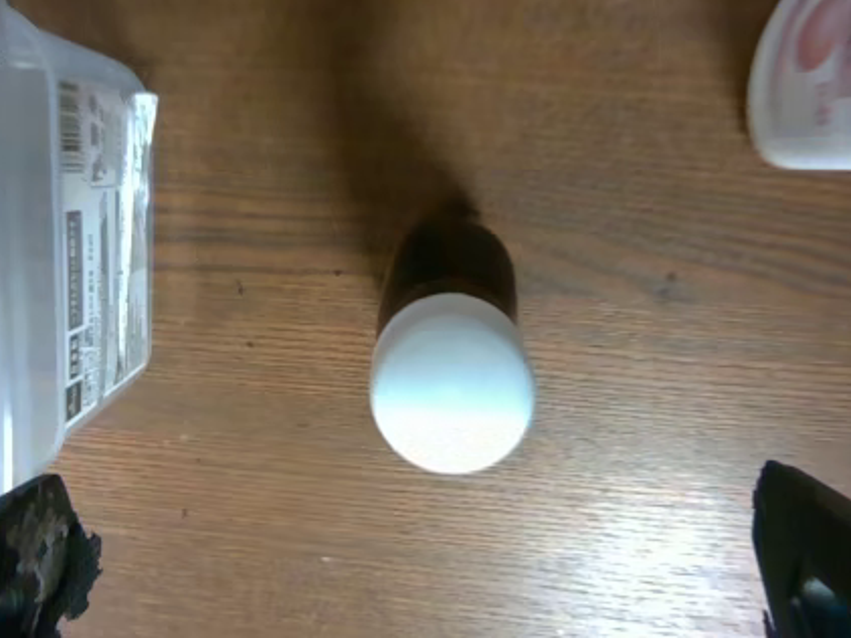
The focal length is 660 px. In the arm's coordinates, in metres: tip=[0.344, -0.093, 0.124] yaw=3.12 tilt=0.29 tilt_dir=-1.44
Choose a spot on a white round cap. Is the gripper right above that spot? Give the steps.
White round cap: pixel (455, 388)
Spot straight below the gripper: (393, 451)
Offset right in the picture ~ 0.011 m
Offset up in the picture ~ 0.012 m
Picture right, in the arm's axes = (cos(yaw), sin(yaw)) = (cos(3.12), sin(3.12)) = (-1.000, 0.022)
Picture up, in the arm's axes = (-sin(yaw), cos(yaw)) = (-0.022, -1.000)
Move = offset right * picture right + offset up * picture up = 0.011 * (-1.000, 0.022) + 0.012 * (-0.022, -1.000) = (-0.011, -0.012) m
Target = tip + move = (0.344, -0.093) + (-0.011, -0.012) = (0.333, -0.105) m
Distance to move = sqrt((-0.011)**2 + (-0.012)**2) = 0.016 m
Lined up (within 0.02 m)? 0.016 < 0.02, so yes
